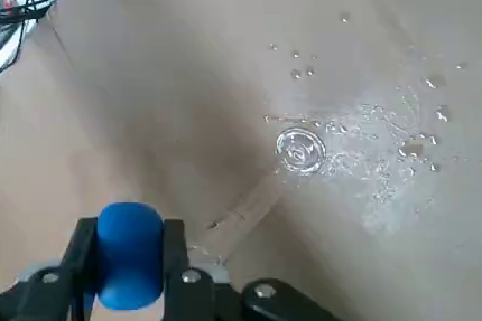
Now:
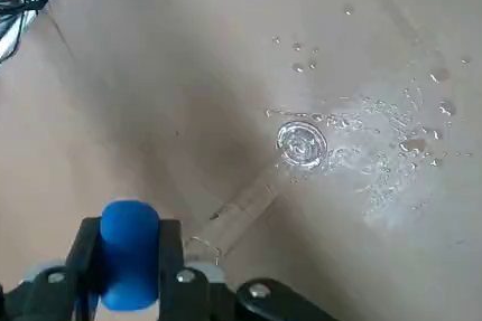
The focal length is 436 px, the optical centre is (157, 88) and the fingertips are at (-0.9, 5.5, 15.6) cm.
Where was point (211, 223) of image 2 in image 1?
[209, 231]
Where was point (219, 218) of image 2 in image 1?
[217, 227]
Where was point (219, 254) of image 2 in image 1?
[218, 262]
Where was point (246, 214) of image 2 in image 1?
[245, 220]
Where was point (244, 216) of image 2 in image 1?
[244, 223]
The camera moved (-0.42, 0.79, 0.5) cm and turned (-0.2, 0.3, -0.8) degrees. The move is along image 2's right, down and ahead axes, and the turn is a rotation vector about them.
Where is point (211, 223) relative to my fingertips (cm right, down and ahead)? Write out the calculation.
Same point in image 1: (209, 231)
Lens distortion: small
With the camera's turn undone = (209, 231) rotated by (0.2, -0.3, 0.8) degrees = (205, 230)
Disparity in y = 230 - 223 = 7 px, too small to triangulate
Depth by eye ≈ 37.2 cm
Right of the camera = (x - centre x) × depth / focal length = (211 - 157) × 37.2 / 436 = 4.6 cm
Down from the camera = (y - centre y) × depth / focal length = (223 - 88) × 37.2 / 436 = 11.5 cm
Offset = (right, down, depth) - fingertips = (4.6, 11.5, 37.2) - (-0.9, 5.5, 15.6) = (5.5, 6.0, 21.6) cm
Would the fingertips close on that exact spot? no
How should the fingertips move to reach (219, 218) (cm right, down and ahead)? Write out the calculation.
Same point in image 1: (217, 227)
Lens distortion: small
With the camera's turn undone = (217, 227) rotated by (0.2, -0.3, 0.8) degrees = (213, 226)
Disparity in y = 226 - 218 = 8 px, too small to triangulate
Depth by eye ≈ 37.7 cm
Right of the camera ≈ 5.4 cm
Down from the camera ≈ 11.4 cm
Offset = (right, down, depth) - fingertips = (5.4, 11.4, 37.7) - (-0.9, 5.5, 15.6) = (6.3, 5.9, 22.1) cm
Would the fingertips close on that exact spot? no
